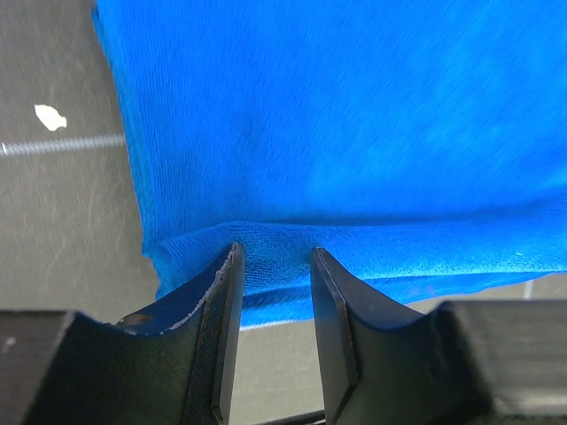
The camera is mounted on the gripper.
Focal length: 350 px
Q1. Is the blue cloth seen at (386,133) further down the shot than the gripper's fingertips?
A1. No

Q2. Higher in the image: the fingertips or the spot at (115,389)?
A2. The fingertips

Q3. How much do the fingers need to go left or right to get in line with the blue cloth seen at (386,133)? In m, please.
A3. Right by 0.052m

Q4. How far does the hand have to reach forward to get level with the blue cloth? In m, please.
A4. 0.052m

